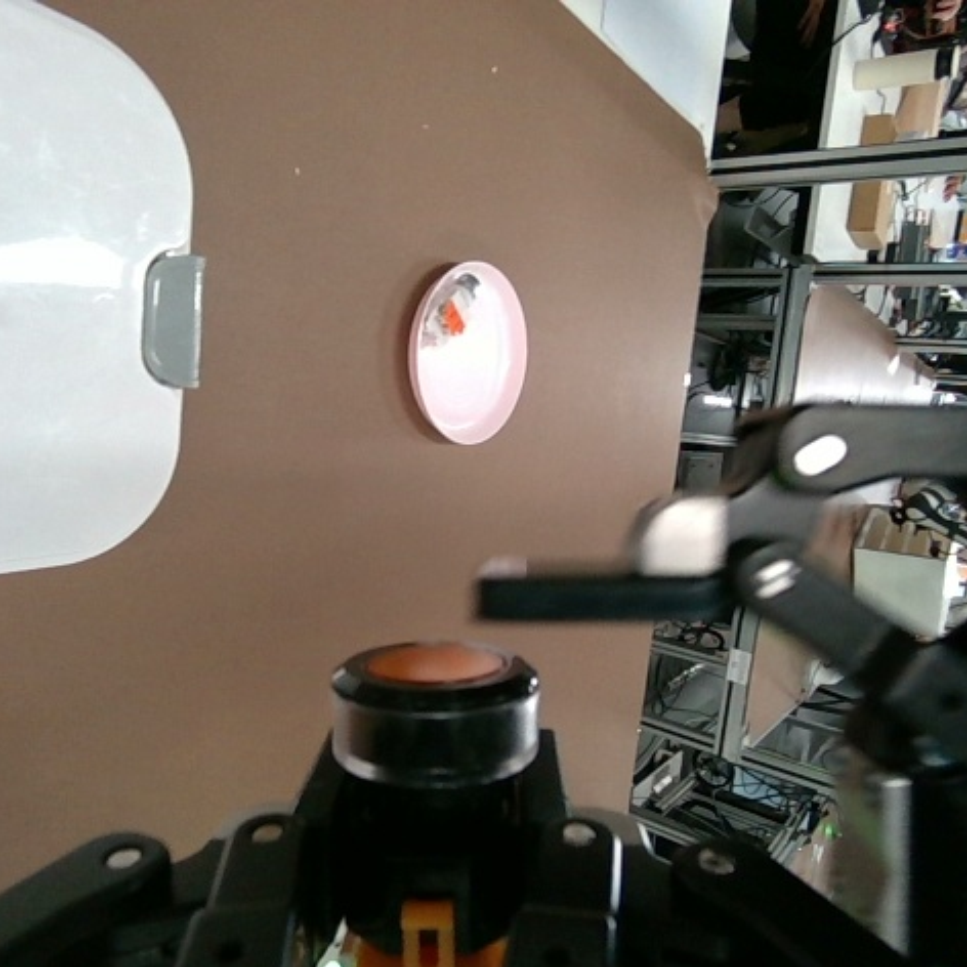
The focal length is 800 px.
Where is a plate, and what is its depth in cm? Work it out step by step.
Pixel: (468, 328)
Endpoints: (468, 263), (468, 443)
Apparent size = 443 - 263 = 180 px
Real size ≈ 18.0 cm
Distance from the camera = focal length * real size / apparent size = 800 * 18.0 / 180 = 80.0 cm
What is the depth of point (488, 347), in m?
0.833
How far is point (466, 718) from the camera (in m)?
0.123
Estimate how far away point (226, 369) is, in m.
0.591
